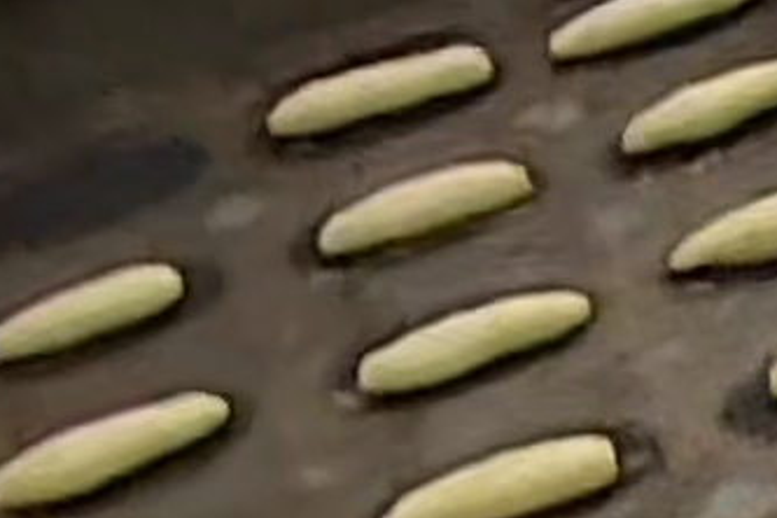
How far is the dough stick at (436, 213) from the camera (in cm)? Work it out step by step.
Endpoints: (315, 240), (528, 171)
Physical span ≈ 7.5 cm
Span in the image = √((528 - 315)² + (240 - 171)²) = 224 px
Focal length ≈ 1790 px
Distance = focal length · physical span / span in the image = 1790 · 7.5 / 224 = 59.9 cm
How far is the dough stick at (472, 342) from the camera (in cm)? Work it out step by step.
Endpoints: (354, 386), (588, 295)
Physical span ≈ 7.8 cm
Span in the image = √((588 - 354)² + (386 - 295)²) = 251 px
Distance = focal length · physical span / span in the image = 1790 · 7.8 / 251 = 55.6 cm
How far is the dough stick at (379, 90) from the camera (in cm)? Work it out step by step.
Endpoints: (264, 122), (491, 57)
Physical span ≈ 8.4 cm
Span in the image = √((491 - 264)² + (122 - 57)²) = 236 px
Distance = focal length · physical span / span in the image = 1790 · 8.4 / 236 = 63.7 cm
